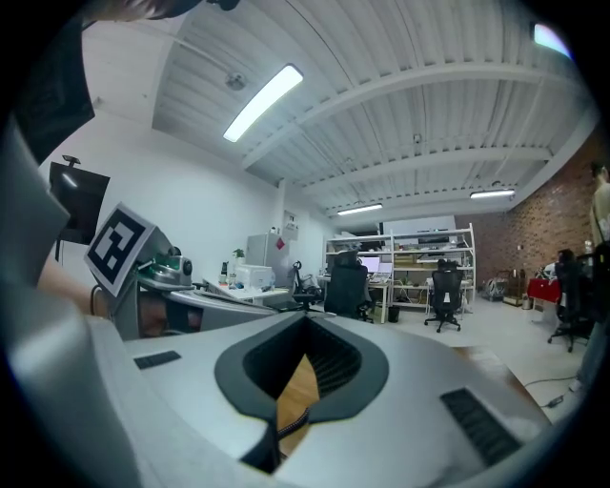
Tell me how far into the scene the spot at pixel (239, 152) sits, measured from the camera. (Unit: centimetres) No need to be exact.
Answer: 226 centimetres
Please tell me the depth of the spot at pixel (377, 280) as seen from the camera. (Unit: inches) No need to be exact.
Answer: 102 inches
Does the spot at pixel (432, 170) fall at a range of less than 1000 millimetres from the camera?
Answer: no
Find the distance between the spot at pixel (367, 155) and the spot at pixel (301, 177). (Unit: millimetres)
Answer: 1465 millimetres
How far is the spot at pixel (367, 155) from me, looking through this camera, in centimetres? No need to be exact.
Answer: 220 centimetres
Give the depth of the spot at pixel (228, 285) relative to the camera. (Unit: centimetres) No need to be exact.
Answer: 152 centimetres
